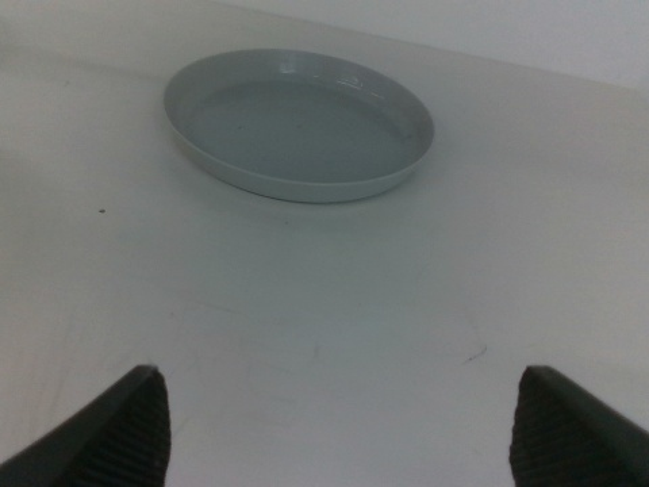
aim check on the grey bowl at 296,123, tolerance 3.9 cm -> yep
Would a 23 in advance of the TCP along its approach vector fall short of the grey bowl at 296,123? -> nope
